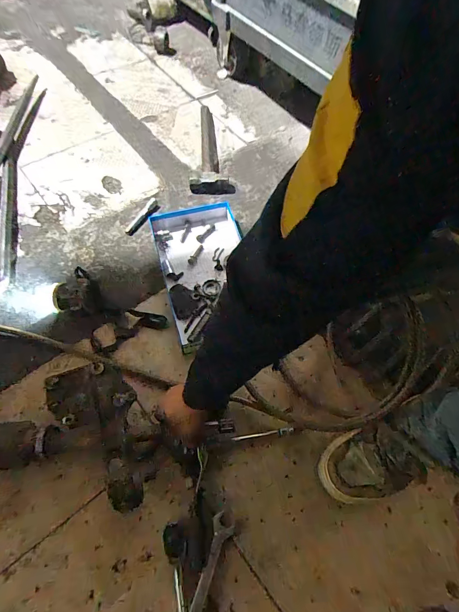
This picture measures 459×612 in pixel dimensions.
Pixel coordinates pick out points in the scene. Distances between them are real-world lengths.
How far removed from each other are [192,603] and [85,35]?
2150mm

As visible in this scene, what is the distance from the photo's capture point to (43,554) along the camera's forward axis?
0.539m

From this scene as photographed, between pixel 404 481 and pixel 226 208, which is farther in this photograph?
pixel 226 208

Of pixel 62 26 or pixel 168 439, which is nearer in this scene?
pixel 168 439

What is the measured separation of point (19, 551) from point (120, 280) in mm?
528

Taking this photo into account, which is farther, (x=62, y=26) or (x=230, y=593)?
(x=62, y=26)

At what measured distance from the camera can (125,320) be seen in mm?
730

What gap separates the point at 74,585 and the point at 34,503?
142 millimetres

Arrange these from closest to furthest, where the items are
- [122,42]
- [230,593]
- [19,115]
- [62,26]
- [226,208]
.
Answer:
[230,593]
[226,208]
[19,115]
[122,42]
[62,26]

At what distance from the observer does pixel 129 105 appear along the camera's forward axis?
46.46 inches

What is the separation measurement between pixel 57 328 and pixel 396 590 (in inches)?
30.84

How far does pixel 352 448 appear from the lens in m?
0.593

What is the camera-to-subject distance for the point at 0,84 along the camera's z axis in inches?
49.77

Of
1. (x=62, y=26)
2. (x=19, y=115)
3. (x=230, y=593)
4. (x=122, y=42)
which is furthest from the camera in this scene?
(x=62, y=26)

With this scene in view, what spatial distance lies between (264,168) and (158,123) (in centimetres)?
42.5

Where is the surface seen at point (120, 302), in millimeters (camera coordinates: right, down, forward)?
(-246, -8, 751)

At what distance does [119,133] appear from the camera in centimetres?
105.7

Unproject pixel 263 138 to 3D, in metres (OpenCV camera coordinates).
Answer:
(0.115, -0.562, 1.110)

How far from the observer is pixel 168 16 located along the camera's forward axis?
1571 mm

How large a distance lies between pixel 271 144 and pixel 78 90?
0.758m

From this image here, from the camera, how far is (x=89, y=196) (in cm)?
94.3

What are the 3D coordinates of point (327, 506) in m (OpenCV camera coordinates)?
(0.177, 0.361, 0.596)

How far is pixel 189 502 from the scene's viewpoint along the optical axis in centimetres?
57.5
